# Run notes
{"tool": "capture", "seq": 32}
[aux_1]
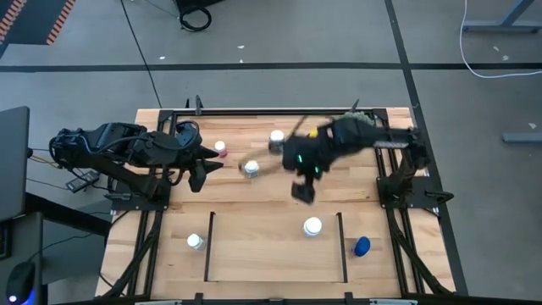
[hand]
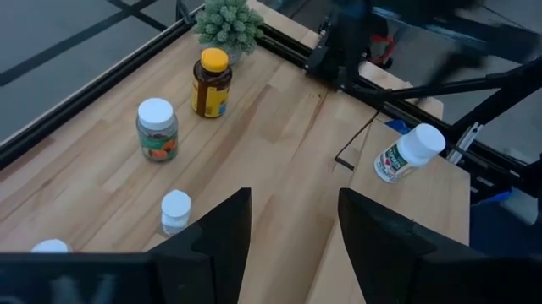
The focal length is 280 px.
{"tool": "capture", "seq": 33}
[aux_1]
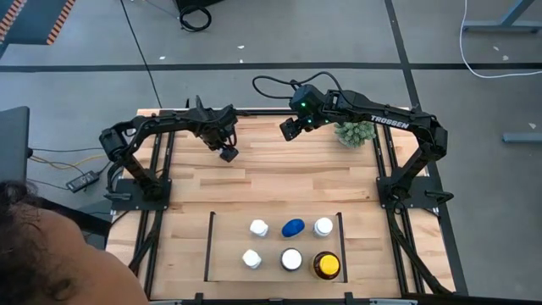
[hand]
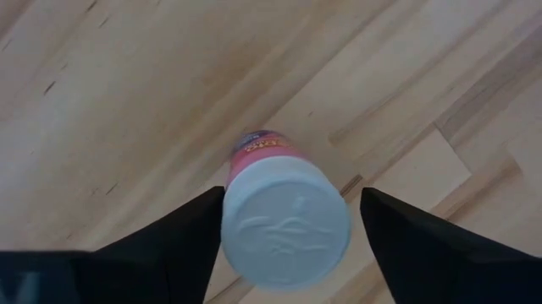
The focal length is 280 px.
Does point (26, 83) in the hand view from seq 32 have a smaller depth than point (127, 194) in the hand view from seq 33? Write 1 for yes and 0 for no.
0
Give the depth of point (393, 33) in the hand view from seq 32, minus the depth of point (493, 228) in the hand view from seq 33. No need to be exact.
2.05 metres
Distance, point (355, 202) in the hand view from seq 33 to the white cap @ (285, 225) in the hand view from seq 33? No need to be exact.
0.10 metres
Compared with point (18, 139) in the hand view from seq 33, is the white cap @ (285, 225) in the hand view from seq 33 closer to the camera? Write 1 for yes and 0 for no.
1
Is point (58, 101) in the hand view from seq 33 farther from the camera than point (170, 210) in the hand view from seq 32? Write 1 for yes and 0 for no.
0
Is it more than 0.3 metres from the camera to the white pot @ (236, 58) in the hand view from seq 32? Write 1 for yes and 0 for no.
1
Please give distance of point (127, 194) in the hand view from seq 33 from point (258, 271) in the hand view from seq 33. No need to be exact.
0.11 metres
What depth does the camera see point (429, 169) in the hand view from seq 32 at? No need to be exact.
0.46 metres
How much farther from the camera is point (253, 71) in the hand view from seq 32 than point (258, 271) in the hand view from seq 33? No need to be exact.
0.61 metres
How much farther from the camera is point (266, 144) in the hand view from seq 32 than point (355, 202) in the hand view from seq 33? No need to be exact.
0.42 metres
